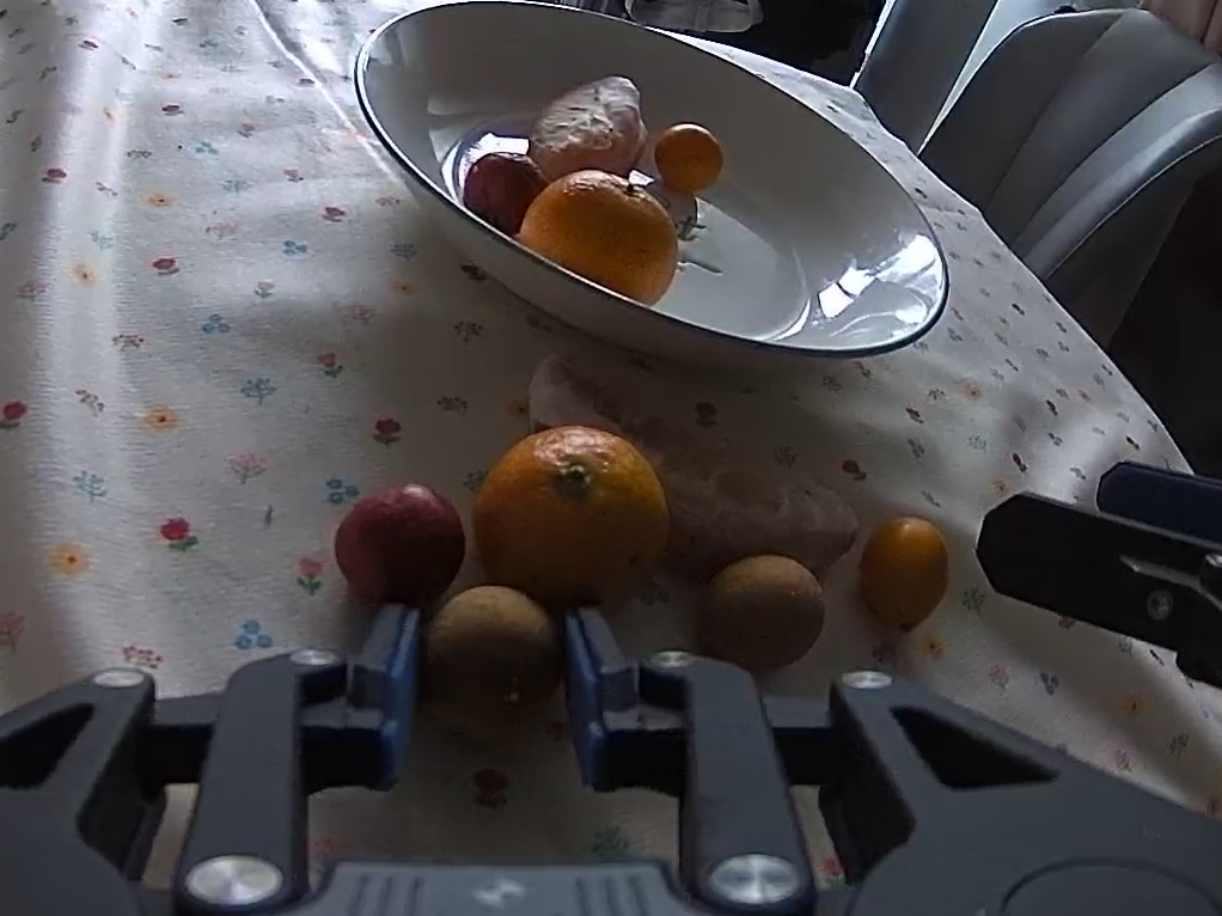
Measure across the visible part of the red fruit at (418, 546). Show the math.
Actual size ≈ 2.5 cm
Edge pixels: (334, 550), (465, 545)
Size in the image = √((465 − 334)² + (550 − 545)²) = 131 px
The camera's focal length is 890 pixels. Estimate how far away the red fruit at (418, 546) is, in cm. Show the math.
Distance = focal length × actual size ÷ size in the image = 890 × 2.5 ÷ 131 = 17.0 cm
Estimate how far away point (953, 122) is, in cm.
109.5
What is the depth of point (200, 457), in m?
0.186
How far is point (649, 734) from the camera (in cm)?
9.5
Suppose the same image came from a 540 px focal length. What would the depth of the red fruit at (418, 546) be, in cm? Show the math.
Distance = focal length × actual size ÷ size in the image = 540 × 2.5 ÷ 131 = 10.3 cm
